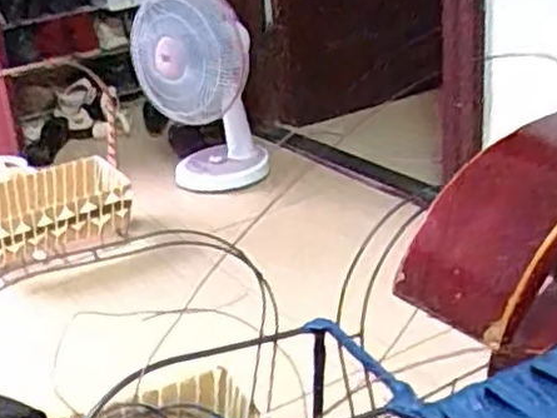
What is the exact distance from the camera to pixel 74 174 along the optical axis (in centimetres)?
177.0

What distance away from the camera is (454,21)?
1.891 m

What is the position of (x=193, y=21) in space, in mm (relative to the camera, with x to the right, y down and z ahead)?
(-193, -424, 1793)

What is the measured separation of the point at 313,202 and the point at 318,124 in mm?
413

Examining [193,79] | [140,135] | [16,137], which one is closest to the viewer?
[193,79]

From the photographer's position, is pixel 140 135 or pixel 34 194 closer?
pixel 34 194

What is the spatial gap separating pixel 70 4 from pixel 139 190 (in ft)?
2.503

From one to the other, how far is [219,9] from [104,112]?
693mm

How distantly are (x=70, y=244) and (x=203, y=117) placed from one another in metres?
0.480

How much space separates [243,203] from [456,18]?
0.661m

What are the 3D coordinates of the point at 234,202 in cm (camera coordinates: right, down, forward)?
(-11.3, -1.8, 203.7)

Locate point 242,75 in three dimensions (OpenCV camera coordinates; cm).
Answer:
(-8.8, -31.8, 190.4)

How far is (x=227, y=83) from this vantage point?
1.873 m

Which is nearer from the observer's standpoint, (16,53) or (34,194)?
(34,194)

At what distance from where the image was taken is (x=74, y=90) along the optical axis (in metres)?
2.334

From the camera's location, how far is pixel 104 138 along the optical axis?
2.364 meters

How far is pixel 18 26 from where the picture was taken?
8.345 ft

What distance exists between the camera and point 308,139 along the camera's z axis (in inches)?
89.35

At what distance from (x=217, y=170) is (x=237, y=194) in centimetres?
8.8

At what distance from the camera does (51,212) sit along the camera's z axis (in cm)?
164.8

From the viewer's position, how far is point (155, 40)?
6.166 feet

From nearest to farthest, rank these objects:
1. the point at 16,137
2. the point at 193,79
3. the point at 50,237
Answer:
the point at 50,237, the point at 193,79, the point at 16,137

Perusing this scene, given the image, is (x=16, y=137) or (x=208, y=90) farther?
(x=16, y=137)
